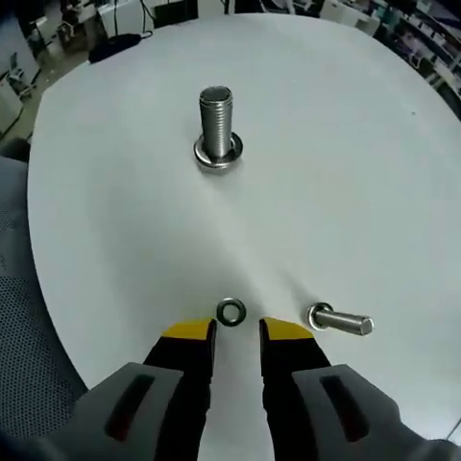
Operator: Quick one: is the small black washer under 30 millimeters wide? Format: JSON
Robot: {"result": true}
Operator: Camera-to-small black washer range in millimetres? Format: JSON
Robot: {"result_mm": 126}
